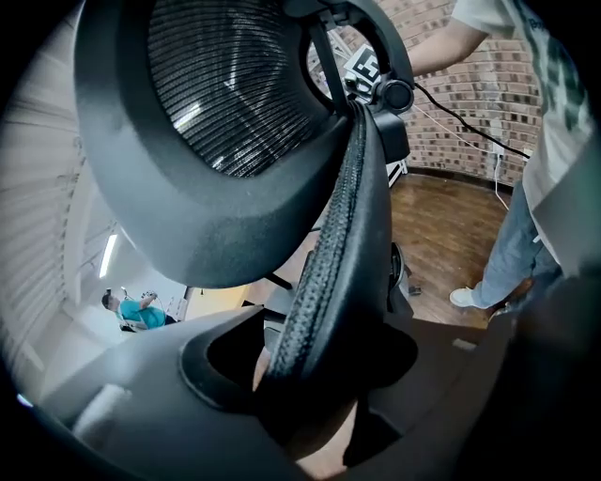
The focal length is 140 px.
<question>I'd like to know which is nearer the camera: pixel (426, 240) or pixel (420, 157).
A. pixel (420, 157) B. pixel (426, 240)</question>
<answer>B</answer>
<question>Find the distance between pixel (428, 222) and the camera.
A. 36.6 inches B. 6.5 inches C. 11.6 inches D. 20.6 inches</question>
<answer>A</answer>
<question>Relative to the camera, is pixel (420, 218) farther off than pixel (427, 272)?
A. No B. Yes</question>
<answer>B</answer>
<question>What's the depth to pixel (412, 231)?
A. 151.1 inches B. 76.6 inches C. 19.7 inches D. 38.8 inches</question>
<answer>D</answer>
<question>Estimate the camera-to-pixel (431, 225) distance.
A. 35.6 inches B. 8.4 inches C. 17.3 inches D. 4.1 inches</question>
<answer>A</answer>
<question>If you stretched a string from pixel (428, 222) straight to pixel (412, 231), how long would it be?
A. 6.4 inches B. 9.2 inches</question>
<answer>A</answer>
